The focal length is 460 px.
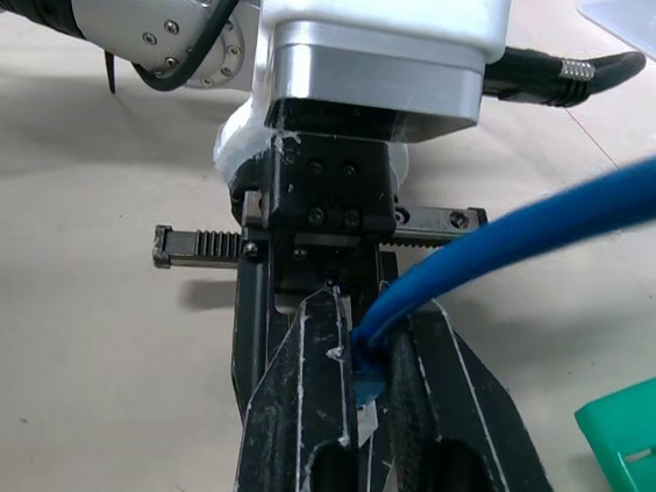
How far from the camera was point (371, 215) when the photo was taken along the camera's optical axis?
0.121m

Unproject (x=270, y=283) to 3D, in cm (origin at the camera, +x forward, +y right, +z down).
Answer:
(12.5, -1.6, 1.0)

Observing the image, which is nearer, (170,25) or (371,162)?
(371,162)

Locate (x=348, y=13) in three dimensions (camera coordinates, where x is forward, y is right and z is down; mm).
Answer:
(80, 4, -40)

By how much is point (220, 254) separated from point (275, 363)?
8.0 cm

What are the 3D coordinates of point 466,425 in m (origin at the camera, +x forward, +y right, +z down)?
(0.060, 0.018, 0.024)

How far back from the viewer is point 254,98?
131 millimetres

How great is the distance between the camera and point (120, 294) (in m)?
0.157

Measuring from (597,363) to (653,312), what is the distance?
0.127 feet

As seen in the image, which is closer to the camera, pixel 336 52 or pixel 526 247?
pixel 526 247

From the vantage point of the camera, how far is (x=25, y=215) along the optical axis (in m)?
0.174

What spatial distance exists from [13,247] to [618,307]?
0.229 meters

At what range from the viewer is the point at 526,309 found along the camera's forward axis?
0.565 feet

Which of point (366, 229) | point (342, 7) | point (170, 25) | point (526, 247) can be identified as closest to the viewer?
point (526, 247)

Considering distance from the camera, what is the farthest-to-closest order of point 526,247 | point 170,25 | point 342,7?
point 170,25
point 342,7
point 526,247

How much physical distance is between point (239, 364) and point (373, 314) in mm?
58

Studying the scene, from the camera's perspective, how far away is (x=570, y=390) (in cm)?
15.3

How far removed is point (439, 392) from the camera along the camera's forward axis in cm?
6.4

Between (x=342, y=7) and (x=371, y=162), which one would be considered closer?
(x=342, y=7)

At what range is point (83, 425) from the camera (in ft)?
0.427

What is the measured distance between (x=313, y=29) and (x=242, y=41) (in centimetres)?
10.5

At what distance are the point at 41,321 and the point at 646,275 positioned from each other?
23.0 centimetres

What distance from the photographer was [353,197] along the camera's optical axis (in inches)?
4.74
